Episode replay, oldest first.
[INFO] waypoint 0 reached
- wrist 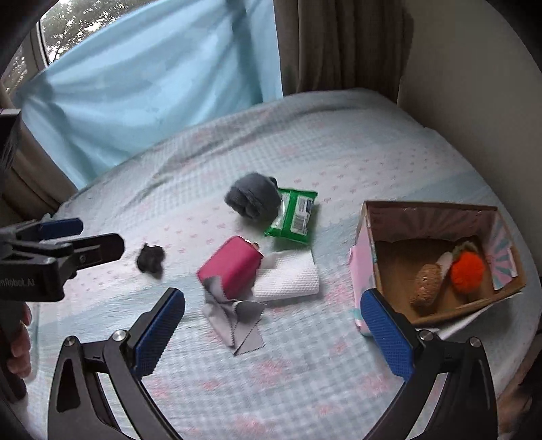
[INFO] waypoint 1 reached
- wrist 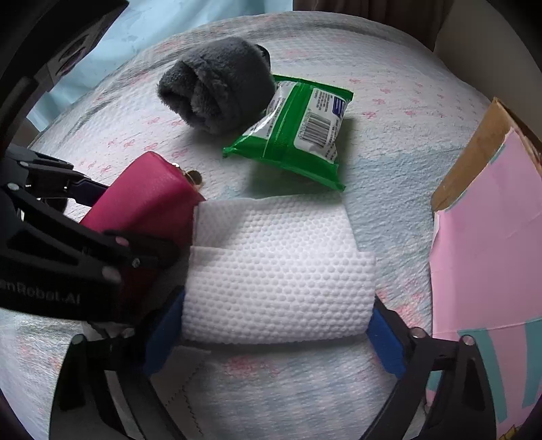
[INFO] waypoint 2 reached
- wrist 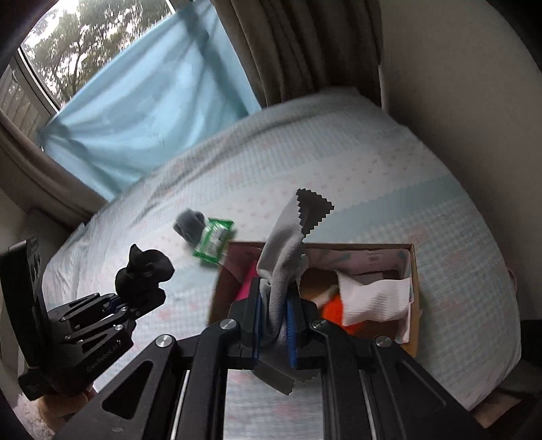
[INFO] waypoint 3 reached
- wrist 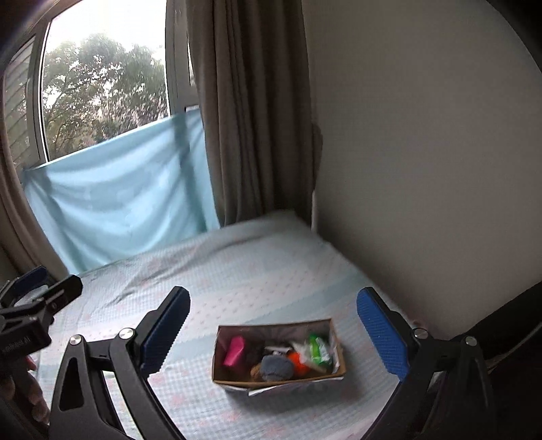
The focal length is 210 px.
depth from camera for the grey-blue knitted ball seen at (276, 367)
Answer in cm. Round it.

About 41 cm.

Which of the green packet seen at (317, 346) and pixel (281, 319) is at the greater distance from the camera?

Pixel (281, 319).

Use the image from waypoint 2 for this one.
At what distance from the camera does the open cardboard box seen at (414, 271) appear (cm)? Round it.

About 23 cm.

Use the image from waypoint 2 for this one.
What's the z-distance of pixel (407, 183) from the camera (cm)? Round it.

About 40 cm.

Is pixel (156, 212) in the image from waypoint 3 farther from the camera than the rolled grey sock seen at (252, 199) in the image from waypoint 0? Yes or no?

Yes.

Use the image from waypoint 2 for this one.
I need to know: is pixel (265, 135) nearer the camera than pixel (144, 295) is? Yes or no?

No.

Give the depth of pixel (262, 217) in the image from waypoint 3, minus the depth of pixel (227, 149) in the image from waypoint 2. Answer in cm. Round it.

40 cm.

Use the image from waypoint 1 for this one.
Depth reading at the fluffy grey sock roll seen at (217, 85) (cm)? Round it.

About 11 cm.

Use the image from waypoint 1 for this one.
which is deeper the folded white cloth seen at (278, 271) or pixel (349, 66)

Pixel (349, 66).

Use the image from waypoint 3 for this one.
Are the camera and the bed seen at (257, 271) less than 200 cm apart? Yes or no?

Yes.

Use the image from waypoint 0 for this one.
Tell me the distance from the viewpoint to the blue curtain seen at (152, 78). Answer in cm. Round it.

About 58 cm.

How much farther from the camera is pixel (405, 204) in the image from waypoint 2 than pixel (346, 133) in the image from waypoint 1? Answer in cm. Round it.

22 cm.

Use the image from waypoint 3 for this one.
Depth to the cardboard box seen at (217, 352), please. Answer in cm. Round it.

About 46 cm.

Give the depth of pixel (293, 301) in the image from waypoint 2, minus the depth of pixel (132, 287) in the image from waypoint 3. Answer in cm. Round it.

-64 cm.

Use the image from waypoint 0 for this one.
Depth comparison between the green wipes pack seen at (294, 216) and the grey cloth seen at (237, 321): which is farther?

The green wipes pack.

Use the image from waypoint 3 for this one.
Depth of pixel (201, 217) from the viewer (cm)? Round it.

About 121 cm.

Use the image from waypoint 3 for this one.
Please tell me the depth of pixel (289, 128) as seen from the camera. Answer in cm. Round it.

About 98 cm.

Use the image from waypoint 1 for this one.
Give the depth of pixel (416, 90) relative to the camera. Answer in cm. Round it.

About 19 cm.

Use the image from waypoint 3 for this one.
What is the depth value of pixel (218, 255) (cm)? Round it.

About 88 cm.

